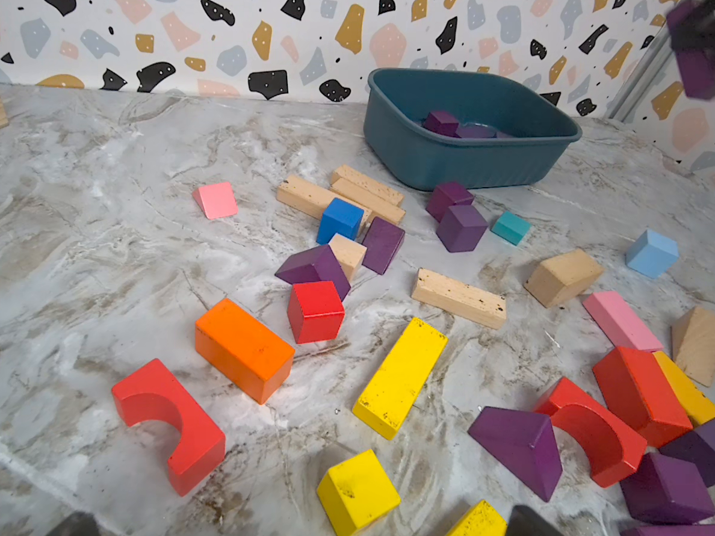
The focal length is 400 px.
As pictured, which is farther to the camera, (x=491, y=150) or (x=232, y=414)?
(x=491, y=150)

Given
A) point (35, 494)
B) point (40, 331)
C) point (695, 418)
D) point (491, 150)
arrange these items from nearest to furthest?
point (35, 494)
point (40, 331)
point (695, 418)
point (491, 150)

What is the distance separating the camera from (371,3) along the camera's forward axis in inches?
22.12

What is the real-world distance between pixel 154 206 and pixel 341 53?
37.6 centimetres

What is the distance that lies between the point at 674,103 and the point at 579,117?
16.3cm

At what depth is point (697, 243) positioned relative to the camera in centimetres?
54.9

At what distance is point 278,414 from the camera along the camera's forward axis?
9.16 inches

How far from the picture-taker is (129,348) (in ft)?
0.759

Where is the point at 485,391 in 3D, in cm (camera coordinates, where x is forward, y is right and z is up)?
(29.4, 8.7, -8.2)

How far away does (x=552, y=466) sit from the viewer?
0.831ft

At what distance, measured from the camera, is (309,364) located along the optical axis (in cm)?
26.4

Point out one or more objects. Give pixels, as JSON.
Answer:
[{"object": "held brick", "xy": [702, 71]}]

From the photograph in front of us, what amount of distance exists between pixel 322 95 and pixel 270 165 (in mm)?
244

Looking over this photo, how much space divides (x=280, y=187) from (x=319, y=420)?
0.213m

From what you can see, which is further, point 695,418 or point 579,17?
point 579,17

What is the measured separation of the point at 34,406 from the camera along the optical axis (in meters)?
0.192

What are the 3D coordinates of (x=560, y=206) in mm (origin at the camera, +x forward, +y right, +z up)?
(523, 235, 65)

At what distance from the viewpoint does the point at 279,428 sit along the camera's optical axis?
227mm
